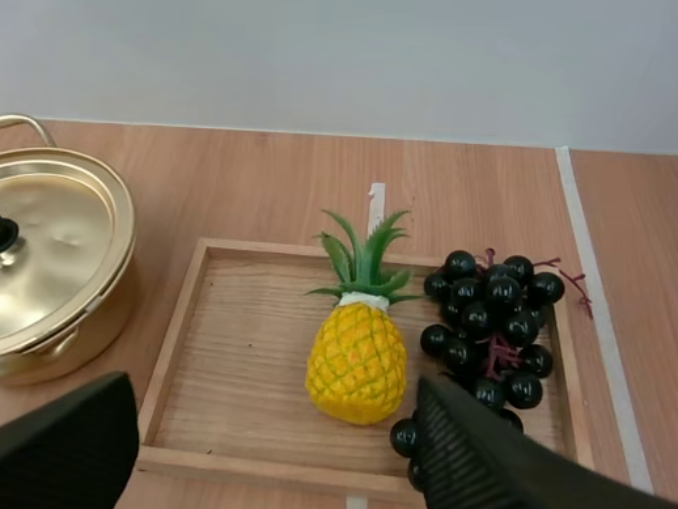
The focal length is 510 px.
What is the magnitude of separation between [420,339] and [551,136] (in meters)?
0.248

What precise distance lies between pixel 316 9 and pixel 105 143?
23.5 centimetres

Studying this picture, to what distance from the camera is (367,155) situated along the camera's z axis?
458 mm

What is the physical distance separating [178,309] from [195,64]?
0.709 ft

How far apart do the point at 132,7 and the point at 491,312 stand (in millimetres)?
347

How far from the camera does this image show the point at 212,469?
0.278 meters

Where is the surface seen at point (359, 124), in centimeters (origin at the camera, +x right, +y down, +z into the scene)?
(1.8, -11.8, 46.3)

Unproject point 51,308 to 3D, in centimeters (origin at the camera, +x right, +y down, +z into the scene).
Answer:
(-16.4, 3.1, 28.5)

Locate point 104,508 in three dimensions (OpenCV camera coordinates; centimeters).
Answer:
(-4.7, 5.0, 9.9)

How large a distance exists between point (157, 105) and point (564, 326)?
389 millimetres

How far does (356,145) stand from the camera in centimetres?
46.5

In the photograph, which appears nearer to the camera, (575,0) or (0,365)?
(0,365)

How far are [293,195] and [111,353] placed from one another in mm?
187

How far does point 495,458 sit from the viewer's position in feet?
0.248

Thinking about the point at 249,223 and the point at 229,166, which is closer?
the point at 249,223

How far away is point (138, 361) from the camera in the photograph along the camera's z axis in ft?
1.122

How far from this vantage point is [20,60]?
439 mm

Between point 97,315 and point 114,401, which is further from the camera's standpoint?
point 97,315

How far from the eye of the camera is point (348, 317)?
0.288 m

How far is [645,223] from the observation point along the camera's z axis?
409 millimetres

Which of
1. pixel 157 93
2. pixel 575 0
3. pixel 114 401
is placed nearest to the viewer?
pixel 114 401

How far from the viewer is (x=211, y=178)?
1.450ft

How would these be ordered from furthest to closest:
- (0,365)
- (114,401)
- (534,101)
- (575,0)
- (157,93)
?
(157,93), (534,101), (575,0), (0,365), (114,401)
